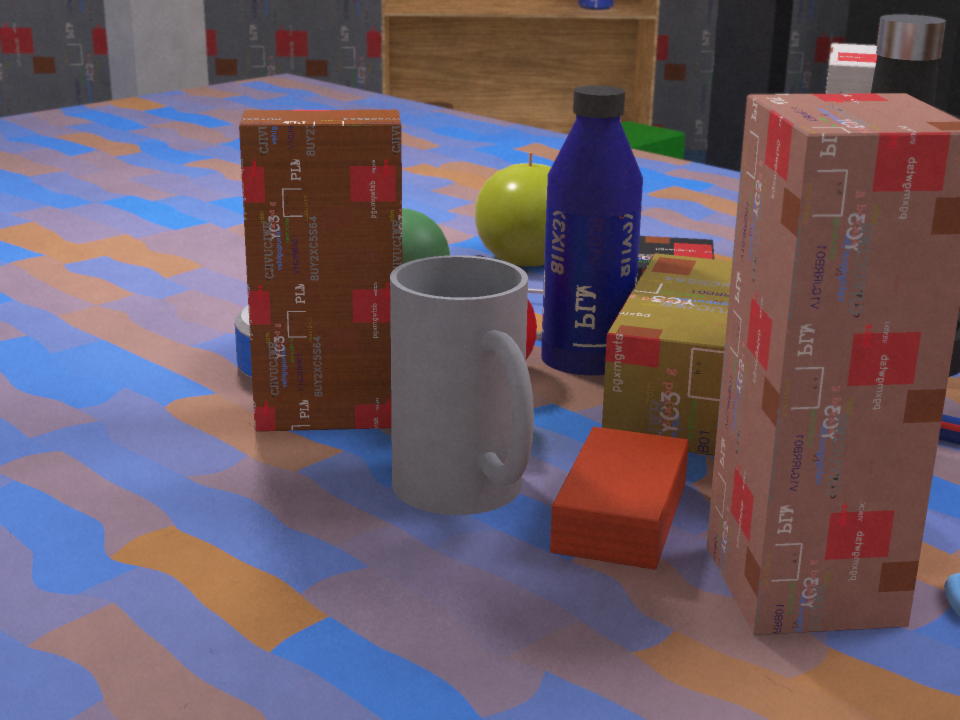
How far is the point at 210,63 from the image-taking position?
4.22 m

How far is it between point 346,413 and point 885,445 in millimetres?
313

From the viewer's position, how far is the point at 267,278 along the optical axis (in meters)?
0.71

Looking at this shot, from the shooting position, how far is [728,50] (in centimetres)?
361.9

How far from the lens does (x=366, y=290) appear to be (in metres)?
0.72

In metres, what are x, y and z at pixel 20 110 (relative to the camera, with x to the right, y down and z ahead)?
(-1.443, -0.784, 4.256)

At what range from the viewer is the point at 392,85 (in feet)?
9.62

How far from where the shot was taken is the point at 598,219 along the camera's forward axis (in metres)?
0.79

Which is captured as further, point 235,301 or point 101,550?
point 235,301

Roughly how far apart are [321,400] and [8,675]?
0.25 m

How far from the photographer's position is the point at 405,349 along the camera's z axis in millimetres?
643

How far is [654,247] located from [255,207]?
388 millimetres

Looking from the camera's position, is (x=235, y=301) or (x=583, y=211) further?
(x=235, y=301)

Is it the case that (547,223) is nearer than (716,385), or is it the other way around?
(716,385)

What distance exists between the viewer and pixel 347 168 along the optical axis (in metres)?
0.70

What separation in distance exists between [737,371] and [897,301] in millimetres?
84

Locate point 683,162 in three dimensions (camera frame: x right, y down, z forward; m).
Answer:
(0.200, -0.195, 1.334)
